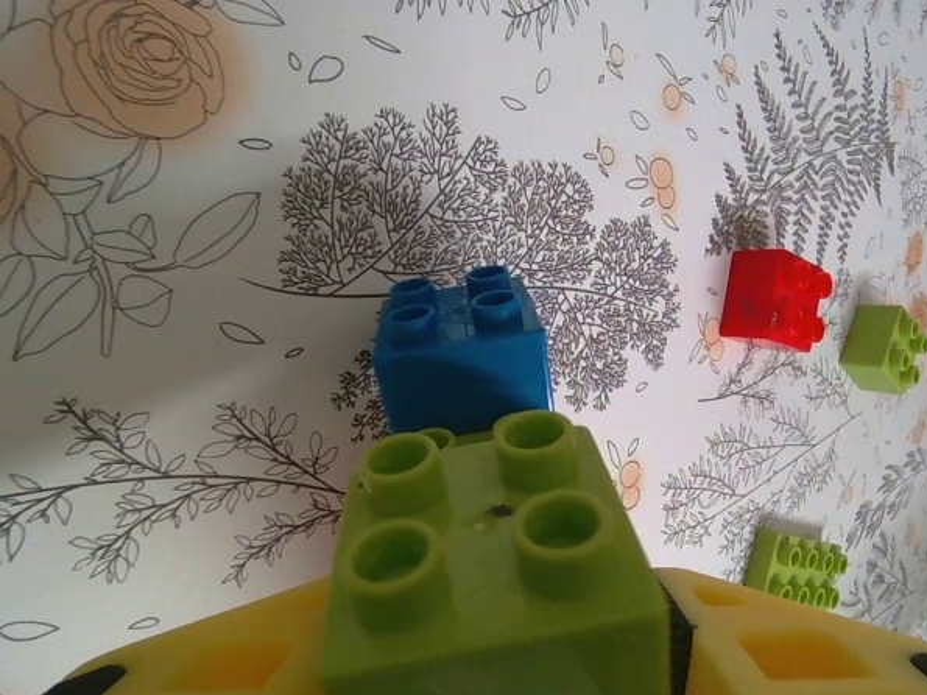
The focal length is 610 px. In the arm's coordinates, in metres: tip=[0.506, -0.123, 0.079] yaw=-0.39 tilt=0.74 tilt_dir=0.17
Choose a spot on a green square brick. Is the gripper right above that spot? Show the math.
Green square brick: at (491, 578)
Spot straight below the gripper: (358, 507)
Error right in the image ≈ -0.019 m, after correcting for the viewing angle (in raw pixels, the point is right of the landing spot)
Error up in the image ≈ 0.015 m, after correcting for the viewing angle (in raw pixels, the point is below the landing spot)
Image right, in the arm's axes = (cos(yaw), sin(yaw)) = (cos(-0.39), sin(-0.39)) = (0.925, -0.380)
Image up, in the arm's axes = (-sin(yaw), cos(yaw)) = (0.380, 0.925)
Move = error right × image right + error up × image up = -0.019 × (0.925, -0.380) + 0.015 × (0.380, 0.925) = (-0.012, 0.021) m
New position = tip + move = (0.506, -0.123) + (-0.012, 0.021) = (0.494, -0.102) m
Length of the move = √((-0.012)² + 0.021²) = 0.024 m
Lined up (within 0.02 m)? 0.024 ≥ 0.02, so no
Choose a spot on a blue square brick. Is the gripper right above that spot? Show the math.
Blue square brick: at (460, 351)
Spot straight below the gripper: (358, 507)
Error right in the image ≈ 0.004 m
Error up in the image ≈ 0.037 m
Image right, in the arm's axes = (cos(yaw), sin(yaw)) = (cos(-0.39), sin(-0.39)) = (0.925, -0.380)
Image up, in the arm's axes = (-sin(yaw), cos(yaw)) = (0.380, 0.925)
Move = error right × image right + error up × image up = 0.004 × (0.925, -0.380) + 0.037 × (0.380, 0.925) = (0.018, 0.033) m
New position = tip + move = (0.506, -0.123) + (0.018, 0.033) = (0.524, -0.090) m
Length of the move = √(0.018² + 0.033²) = 0.038 m
Lined up (within 0.02 m)? 0.038 ≥ 0.02, so no
